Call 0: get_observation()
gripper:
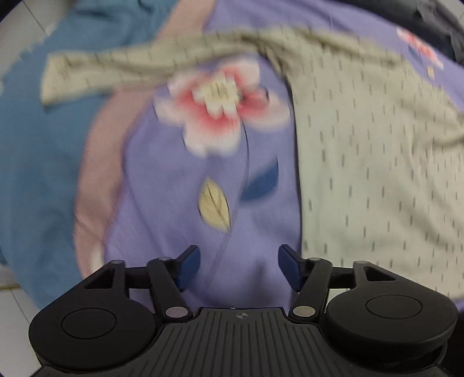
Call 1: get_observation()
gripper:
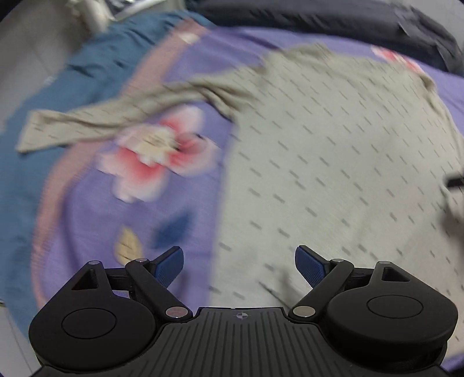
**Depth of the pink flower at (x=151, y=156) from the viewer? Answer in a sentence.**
From where the picture was taken, the pink flower at (x=151, y=156) is about 10.1 in away.

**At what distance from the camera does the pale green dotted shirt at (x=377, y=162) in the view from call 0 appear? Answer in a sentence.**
Looking through the camera, the pale green dotted shirt at (x=377, y=162) in the view from call 0 is about 9.2 in away.

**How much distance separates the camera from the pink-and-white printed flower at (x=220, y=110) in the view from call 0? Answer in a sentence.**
The pink-and-white printed flower at (x=220, y=110) in the view from call 0 is at a depth of 9.4 in.

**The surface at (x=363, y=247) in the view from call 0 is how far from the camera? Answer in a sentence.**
Measured from the camera, the surface at (x=363, y=247) in the view from call 0 is 8.3 in away.

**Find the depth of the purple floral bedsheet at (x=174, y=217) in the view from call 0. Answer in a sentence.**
The camera sees the purple floral bedsheet at (x=174, y=217) in the view from call 0 at a depth of 7.8 in.

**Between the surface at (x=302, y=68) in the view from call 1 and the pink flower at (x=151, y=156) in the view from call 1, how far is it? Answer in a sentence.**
Going straight from the pink flower at (x=151, y=156) in the view from call 1 to the surface at (x=302, y=68) in the view from call 1 covers 11.1 in.

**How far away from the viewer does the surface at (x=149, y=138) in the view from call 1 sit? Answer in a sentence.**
The surface at (x=149, y=138) in the view from call 1 sits 10.8 in from the camera.

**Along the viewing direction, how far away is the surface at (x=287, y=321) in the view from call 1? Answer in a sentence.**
Looking through the camera, the surface at (x=287, y=321) in the view from call 1 is about 2.3 in away.

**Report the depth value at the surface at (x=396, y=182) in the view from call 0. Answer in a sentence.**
The z-distance from the camera to the surface at (x=396, y=182) in the view from call 0 is 9.1 in.

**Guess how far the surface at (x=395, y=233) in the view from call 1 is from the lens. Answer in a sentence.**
The scene depth at the surface at (x=395, y=233) in the view from call 1 is 7.3 in.

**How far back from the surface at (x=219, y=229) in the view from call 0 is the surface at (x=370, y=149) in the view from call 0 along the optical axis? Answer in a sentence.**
Relative to the surface at (x=219, y=229) in the view from call 0, the surface at (x=370, y=149) in the view from call 0 is further back by 1.3 in.

